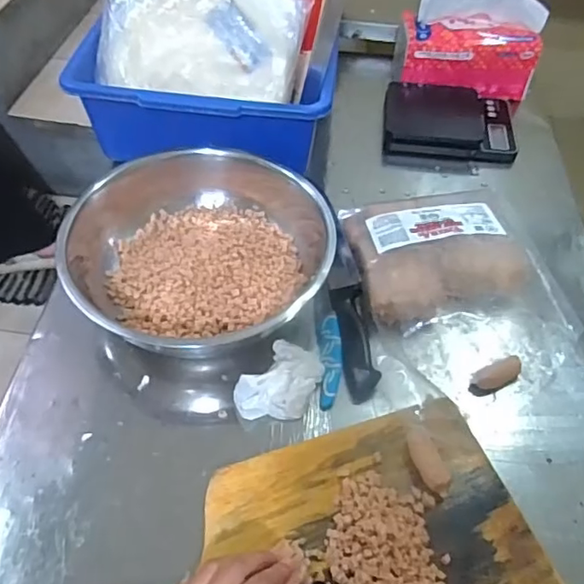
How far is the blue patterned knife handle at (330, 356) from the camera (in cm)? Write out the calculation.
Opposite edges: (328, 314), (331, 408)
Actual span ≈ 9.1 cm
Span in the image = √((331 − 328)² + (408 − 314)²) = 94 px
Focal length ≈ 550 px
Depth = focal length × actual span / span in the image = 550 × 9.1 / 94 = 53.2 cm
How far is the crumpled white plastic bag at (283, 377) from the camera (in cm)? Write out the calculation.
Opposite edges: (238, 380), (321, 380)
Actual span ≈ 7.8 cm
Span in the image = 321 − 238 = 83 px
Depth = focal length × actual span / span in the image = 550 × 7.8 / 83 = 51.7 cm
